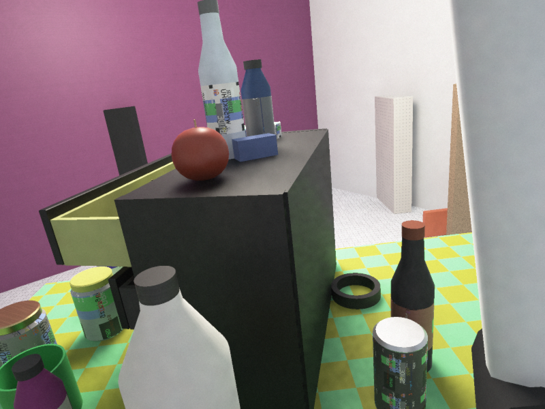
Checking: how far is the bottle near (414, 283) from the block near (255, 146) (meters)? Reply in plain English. The actual distance between the bottle near (414, 283) and the block near (255, 146) is close to 0.301 metres.
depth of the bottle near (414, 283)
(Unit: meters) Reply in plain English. From the lens, the bottle near (414, 283) is about 0.503 metres away.
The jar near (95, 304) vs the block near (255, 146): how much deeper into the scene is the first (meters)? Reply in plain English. The front-to-back separation from the block near (255, 146) back to the jar near (95, 304) is 0.118 metres.
